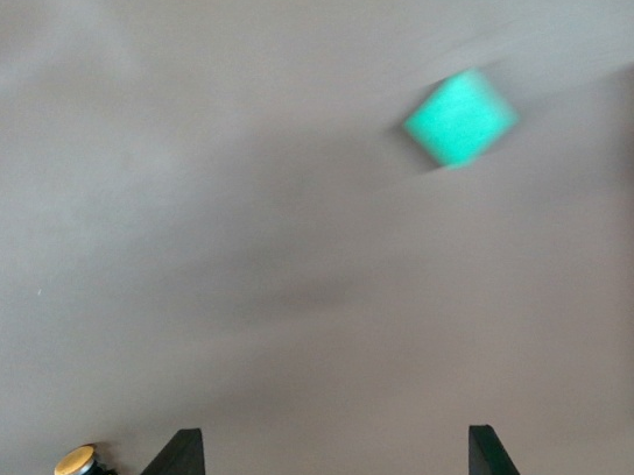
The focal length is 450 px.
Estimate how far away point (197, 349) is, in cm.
44.1
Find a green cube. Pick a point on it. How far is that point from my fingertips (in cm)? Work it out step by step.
Where the fingertips would meet: pixel (336, 432), depth ≈ 16.4 cm
Green cube: pixel (463, 118), depth ≈ 31.1 cm
Forward = object depth - fingertip depth = 31.1 - 16.4 = 14.7 cm
Right of the fingertips ≈ 7.8 cm
Down from the fingertips ≈ -16.4 cm
Total distance = √(forward² + right² + down²) = √(14.7² + 7.8² + (-16.4)²) = 23.4 cm
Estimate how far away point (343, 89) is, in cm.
35.4
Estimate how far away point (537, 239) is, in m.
0.39
